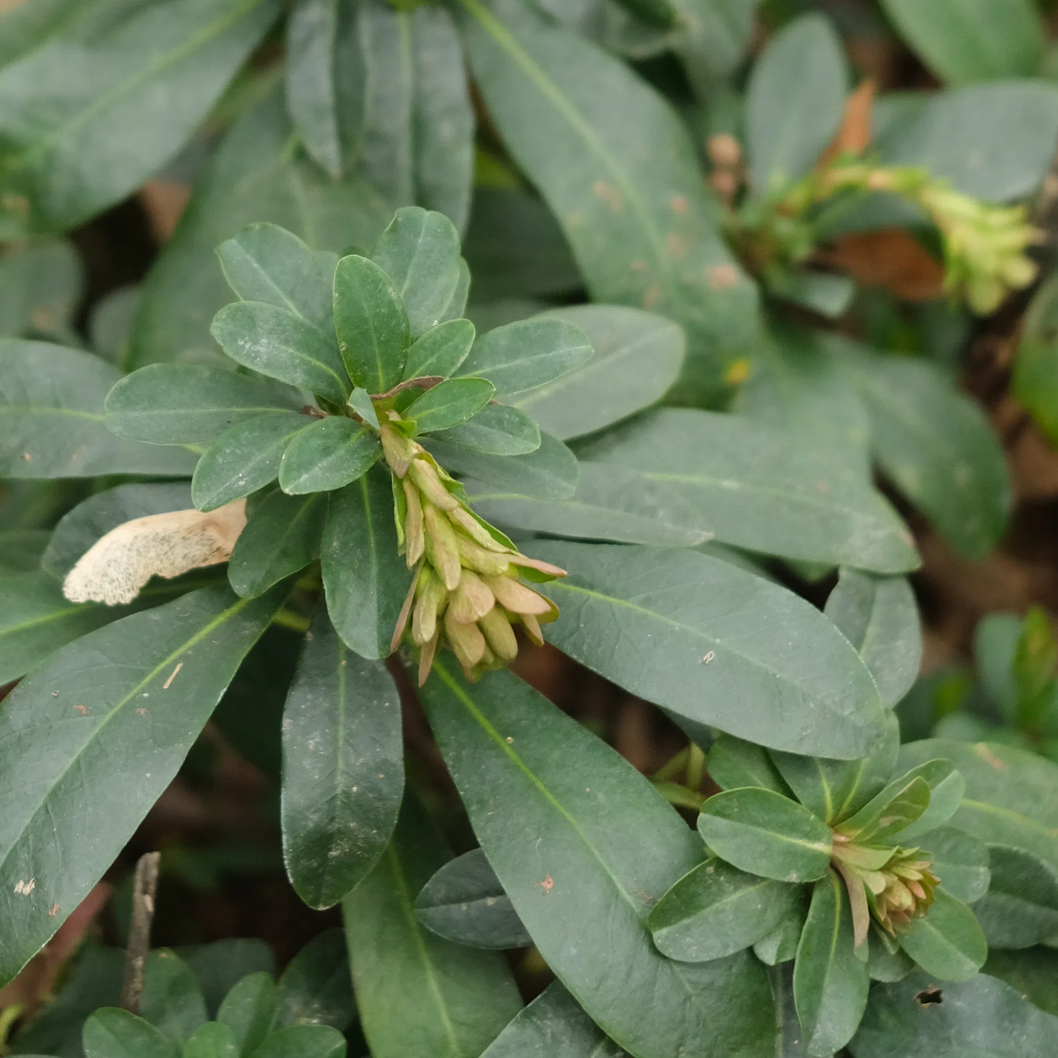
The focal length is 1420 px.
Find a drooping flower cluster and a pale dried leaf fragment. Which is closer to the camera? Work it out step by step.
Drooping flower cluster: at (459, 569), depth ≈ 22.1 cm
Pale dried leaf fragment: at (153, 552), depth ≈ 25.1 cm
Compare the depths: 22.1 < 25.1
Closer: drooping flower cluster
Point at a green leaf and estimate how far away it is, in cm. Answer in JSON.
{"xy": [713, 645], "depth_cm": 24.7}
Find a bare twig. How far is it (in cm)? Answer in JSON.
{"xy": [139, 929], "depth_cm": 25.3}
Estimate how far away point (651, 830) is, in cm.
24.4
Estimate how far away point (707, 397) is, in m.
0.333
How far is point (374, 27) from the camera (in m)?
0.327
